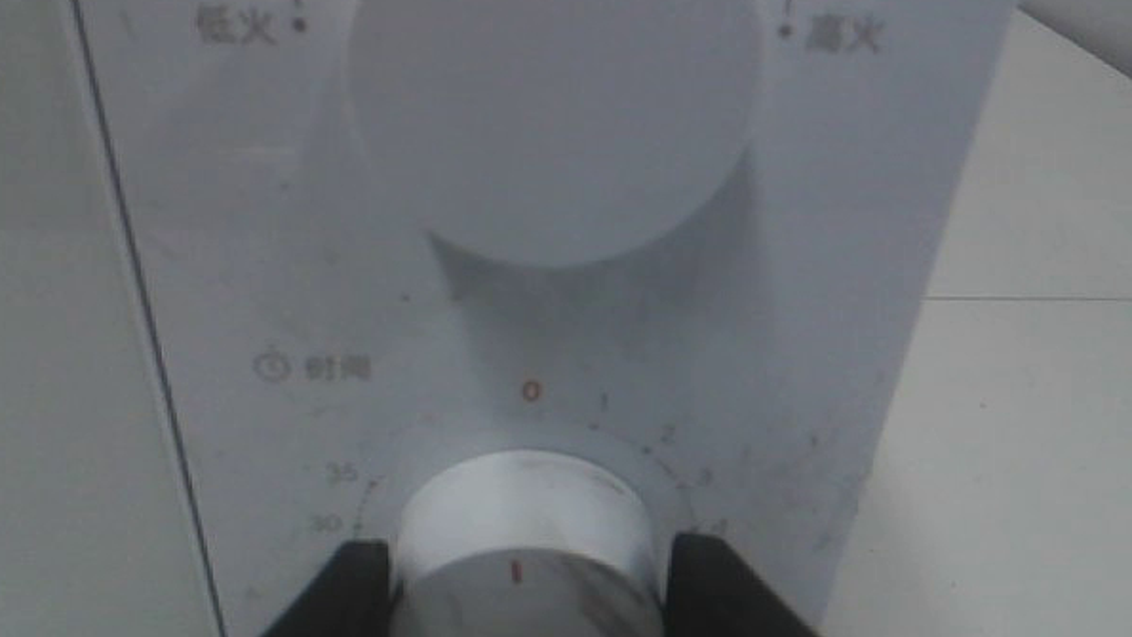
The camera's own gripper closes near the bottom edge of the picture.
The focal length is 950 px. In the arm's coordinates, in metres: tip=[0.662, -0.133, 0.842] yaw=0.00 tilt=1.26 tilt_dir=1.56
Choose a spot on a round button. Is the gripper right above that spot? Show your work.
Round button: at (550, 94)
Spot straight below the gripper: (524, 607)
Error right in the picture ~ -0.001 m
Error up in the picture ~ 0.005 m
Picture right, in the arm's axes = (cos(yaw), sin(yaw)) = (cos(0.00), sin(0.00)) = (1.000, 0.000)
Picture up, in the arm's axes = (-sin(yaw), cos(yaw)) = (0.000, 1.000)
Move = error right * picture right + error up * picture up = -0.001 * (1.000, 0.000) + 0.005 * (0.000, 1.000) = (-0.001, 0.005) m
Goal = tip + move = (0.662, -0.133) + (-0.001, 0.005) = (0.661, -0.128) m
Length of the move = sqrt((-0.001)**2 + 0.005**2) = 0.005 m
Lined up (within 0.02 m)? 0.005 < 0.02, so yes
